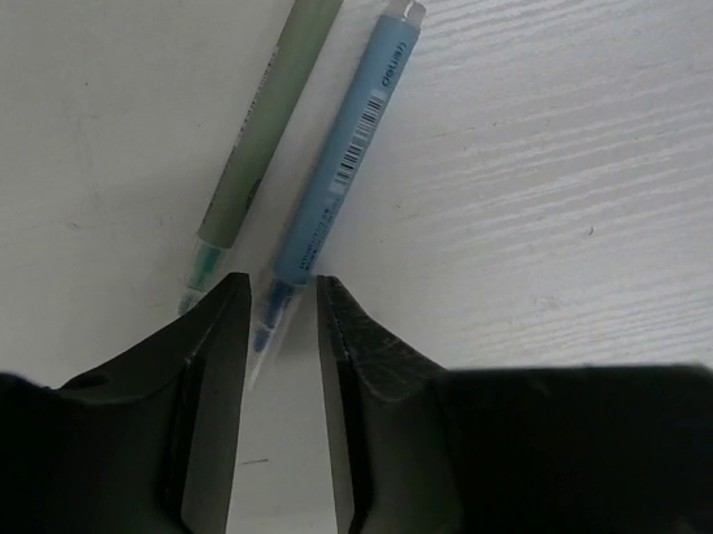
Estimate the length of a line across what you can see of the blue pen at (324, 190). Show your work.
Physical size ~ 1.1 cm
Endpoints: (308, 183), (344, 199)
Size in the image = sqrt((344 - 308)**2 + (199 - 183)**2) = 39 px
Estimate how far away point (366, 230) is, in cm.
14.5
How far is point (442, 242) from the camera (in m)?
0.14
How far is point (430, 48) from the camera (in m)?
0.13
